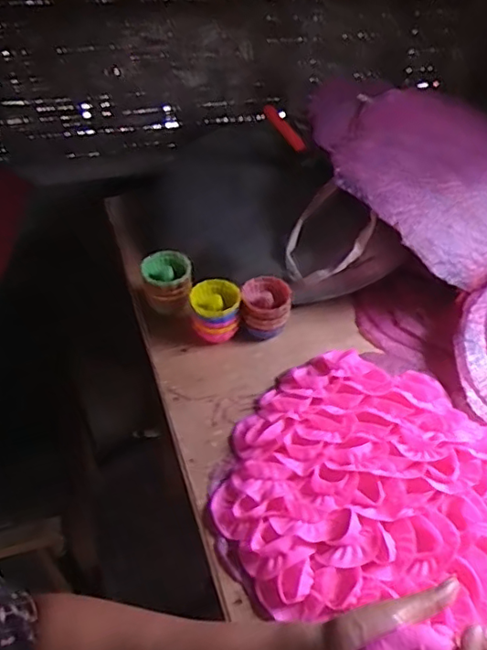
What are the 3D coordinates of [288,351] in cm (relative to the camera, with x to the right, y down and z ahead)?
(5.9, 3.5, 76.1)

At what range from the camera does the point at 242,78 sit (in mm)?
1290

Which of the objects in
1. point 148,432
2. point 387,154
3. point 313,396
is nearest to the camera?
point 313,396

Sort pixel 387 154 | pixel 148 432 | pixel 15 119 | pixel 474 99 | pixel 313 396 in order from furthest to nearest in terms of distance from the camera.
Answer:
pixel 148 432, pixel 474 99, pixel 15 119, pixel 387 154, pixel 313 396

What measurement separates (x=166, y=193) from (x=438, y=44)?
751mm

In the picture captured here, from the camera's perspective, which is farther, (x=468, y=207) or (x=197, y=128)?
(x=197, y=128)

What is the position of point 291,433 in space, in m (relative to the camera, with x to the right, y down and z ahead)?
(0.054, 0.121, 0.634)

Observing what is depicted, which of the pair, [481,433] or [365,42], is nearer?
[481,433]

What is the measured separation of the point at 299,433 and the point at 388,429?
10.0 cm

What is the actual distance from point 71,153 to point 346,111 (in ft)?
2.116

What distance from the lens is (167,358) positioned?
2.449 feet

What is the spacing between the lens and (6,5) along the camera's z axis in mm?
1101

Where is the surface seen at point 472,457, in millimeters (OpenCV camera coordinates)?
(245, 142, 604)

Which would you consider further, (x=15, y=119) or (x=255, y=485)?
(x=15, y=119)

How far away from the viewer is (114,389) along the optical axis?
1502mm

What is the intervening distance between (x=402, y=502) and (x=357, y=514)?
48mm

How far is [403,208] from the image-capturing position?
0.741 metres

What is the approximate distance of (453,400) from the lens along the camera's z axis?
0.689 meters

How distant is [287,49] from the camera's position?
1295 mm

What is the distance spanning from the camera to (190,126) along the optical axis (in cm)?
133.0

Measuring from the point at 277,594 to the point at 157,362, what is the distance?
0.330 meters

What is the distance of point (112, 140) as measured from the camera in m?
1.319

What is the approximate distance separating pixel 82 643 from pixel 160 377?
363mm
